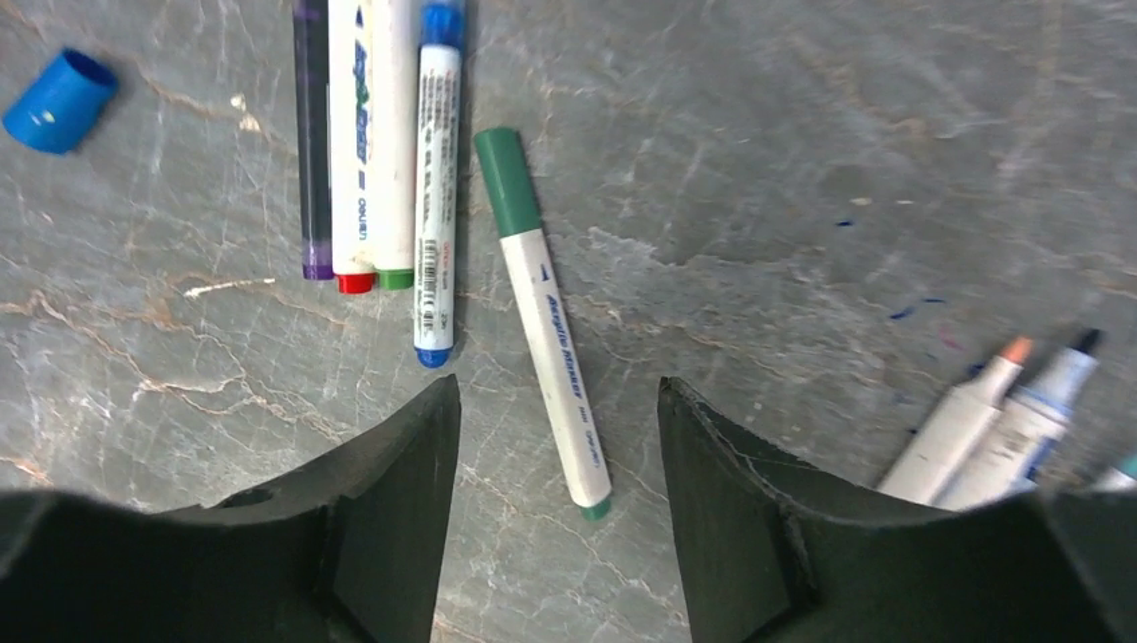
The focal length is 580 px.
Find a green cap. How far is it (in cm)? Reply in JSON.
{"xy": [508, 184], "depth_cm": 16.7}
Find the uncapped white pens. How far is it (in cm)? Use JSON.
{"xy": [992, 415], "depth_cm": 16.2}
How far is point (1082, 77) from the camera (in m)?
0.15
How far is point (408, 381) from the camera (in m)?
0.19
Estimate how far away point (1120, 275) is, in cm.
15.9
